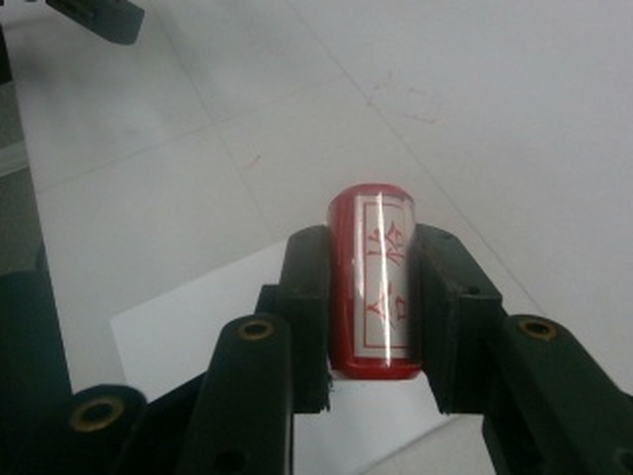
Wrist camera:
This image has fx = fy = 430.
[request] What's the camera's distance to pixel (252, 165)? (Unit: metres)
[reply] 0.245 metres
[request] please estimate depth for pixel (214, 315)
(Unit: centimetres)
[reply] 19.8 centimetres
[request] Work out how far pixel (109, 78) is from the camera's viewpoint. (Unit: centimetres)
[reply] 28.8 centimetres
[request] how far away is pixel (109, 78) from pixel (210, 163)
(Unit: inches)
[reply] 4.3 inches
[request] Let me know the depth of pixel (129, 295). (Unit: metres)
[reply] 0.207 metres
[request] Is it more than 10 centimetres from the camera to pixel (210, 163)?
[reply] Yes
